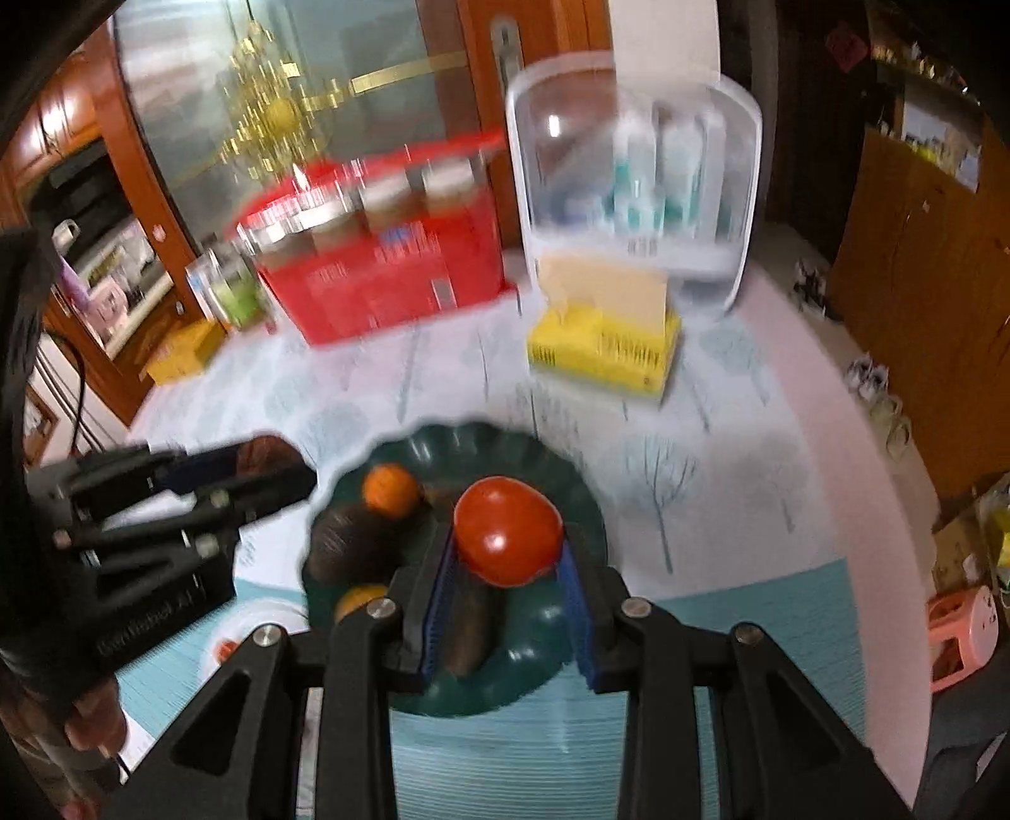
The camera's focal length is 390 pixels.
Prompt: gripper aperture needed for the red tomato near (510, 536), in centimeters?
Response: 3

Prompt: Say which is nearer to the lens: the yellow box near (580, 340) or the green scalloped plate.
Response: green scalloped plate

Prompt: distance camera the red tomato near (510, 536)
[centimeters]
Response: 11

